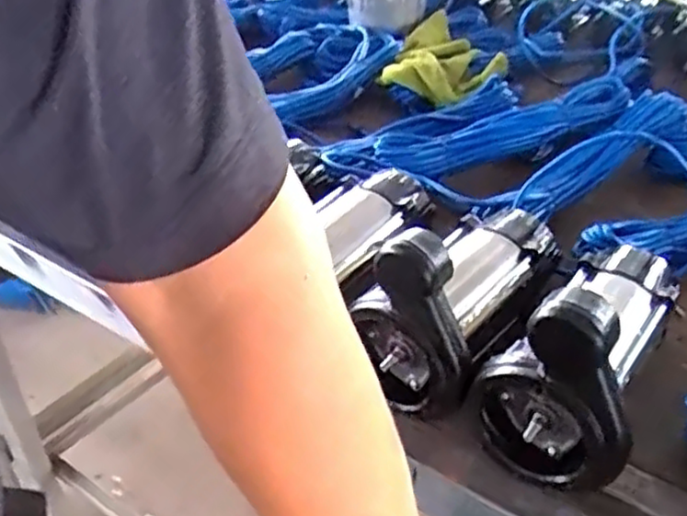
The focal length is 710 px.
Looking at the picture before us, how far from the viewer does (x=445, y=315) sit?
0.55m

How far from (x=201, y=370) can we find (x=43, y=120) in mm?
112

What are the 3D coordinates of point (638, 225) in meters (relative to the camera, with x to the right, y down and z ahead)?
(0.323, -0.035, 0.771)

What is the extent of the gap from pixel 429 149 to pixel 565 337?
1.644ft

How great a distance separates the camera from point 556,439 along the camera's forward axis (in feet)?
1.78

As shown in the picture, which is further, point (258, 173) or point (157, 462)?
point (157, 462)

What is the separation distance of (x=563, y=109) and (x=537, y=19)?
539 mm

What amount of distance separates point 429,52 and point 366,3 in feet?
0.76

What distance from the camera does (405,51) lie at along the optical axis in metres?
1.22

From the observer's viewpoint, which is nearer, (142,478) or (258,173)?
(258,173)

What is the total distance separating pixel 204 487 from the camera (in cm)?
163.3

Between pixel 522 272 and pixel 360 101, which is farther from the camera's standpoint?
pixel 360 101

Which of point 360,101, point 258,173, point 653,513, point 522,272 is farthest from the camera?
point 360,101

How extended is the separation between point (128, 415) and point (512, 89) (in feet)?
3.88

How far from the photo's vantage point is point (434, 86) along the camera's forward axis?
3.732 feet

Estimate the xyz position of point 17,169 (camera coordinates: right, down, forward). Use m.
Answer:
(-0.101, -0.027, 0.223)

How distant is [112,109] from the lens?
0.723ft

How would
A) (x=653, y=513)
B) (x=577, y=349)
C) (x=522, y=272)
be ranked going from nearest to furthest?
1. (x=577, y=349)
2. (x=653, y=513)
3. (x=522, y=272)

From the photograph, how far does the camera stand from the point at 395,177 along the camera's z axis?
78.8 centimetres

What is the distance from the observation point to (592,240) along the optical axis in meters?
0.77

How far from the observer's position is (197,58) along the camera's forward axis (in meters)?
0.23

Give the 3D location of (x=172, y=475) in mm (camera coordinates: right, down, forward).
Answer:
(-397, 506, 1643)

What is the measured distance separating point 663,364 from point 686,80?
3.053 ft
